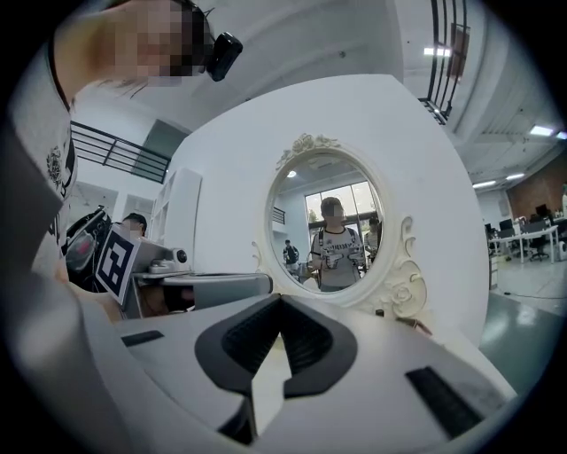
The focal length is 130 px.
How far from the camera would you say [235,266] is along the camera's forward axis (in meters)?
0.641

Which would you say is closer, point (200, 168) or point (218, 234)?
point (218, 234)

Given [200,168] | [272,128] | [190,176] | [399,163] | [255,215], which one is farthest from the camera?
[200,168]

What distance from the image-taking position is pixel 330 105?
1.719 ft

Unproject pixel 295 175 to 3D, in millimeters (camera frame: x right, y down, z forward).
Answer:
(53, -221, 568)

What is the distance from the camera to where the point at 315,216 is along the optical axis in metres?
0.505

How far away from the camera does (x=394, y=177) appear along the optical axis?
14.15 inches

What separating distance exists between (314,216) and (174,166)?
282.6 cm

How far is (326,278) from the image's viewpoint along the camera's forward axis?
435mm

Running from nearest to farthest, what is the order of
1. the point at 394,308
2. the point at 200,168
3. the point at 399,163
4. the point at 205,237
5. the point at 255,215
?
the point at 394,308, the point at 399,163, the point at 255,215, the point at 205,237, the point at 200,168

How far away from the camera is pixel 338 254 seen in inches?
17.01

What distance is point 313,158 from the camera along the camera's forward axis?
20.53 inches

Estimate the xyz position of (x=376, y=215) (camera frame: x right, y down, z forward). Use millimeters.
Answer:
(299, -33, 377)

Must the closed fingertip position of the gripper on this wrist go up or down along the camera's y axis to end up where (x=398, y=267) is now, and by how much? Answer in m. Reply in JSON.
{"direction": "down", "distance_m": 0.065}

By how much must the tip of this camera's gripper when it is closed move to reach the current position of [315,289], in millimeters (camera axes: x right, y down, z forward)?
(122, 176, 337)

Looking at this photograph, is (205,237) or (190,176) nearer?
(205,237)

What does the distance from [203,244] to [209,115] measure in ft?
13.882

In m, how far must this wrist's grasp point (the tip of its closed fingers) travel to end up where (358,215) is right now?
0.414

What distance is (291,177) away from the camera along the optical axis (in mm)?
577

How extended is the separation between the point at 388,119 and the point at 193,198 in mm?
1353

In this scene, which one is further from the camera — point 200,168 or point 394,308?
point 200,168

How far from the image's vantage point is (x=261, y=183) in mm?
649

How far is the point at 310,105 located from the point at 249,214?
2.268 ft

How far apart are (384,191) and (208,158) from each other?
1.364 metres

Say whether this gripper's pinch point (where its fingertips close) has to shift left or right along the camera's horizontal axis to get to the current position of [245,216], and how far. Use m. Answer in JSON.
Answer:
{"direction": "left", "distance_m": 0.183}

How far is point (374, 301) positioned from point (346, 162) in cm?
48.0

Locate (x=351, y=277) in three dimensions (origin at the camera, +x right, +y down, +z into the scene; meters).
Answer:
(0.217, 0.169, 0.387)
